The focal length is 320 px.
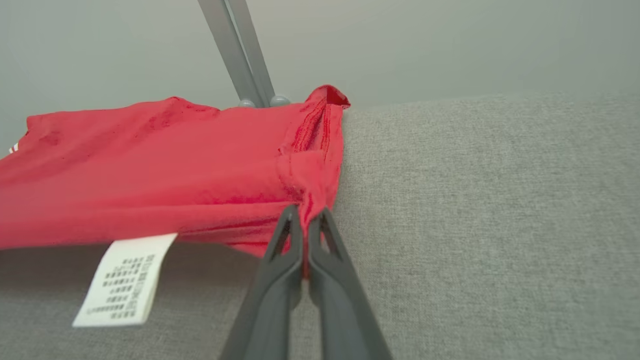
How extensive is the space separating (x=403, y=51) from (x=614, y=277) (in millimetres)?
453

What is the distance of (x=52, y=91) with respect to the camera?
673 mm

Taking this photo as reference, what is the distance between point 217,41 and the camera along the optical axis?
21.80 inches

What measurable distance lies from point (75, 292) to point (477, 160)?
0.889ft

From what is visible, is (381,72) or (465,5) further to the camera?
(381,72)

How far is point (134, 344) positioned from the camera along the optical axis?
6.13 inches

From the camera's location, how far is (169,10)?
0.523 meters

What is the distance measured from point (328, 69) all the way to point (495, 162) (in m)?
0.406

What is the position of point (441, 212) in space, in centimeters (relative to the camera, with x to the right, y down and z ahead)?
(7.0, 1.9, 18.9)

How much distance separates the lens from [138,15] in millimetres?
533

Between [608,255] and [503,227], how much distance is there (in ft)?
0.148

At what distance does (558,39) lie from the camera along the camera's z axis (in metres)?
0.488

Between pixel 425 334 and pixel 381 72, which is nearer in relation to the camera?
pixel 425 334

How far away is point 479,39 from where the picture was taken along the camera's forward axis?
0.502 m

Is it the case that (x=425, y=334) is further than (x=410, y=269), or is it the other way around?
(x=410, y=269)

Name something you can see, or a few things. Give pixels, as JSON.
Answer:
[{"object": "white care label", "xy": [125, 280]}]

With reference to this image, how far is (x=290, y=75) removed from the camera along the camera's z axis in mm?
582

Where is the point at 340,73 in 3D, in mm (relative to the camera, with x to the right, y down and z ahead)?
(36, -185, 567)
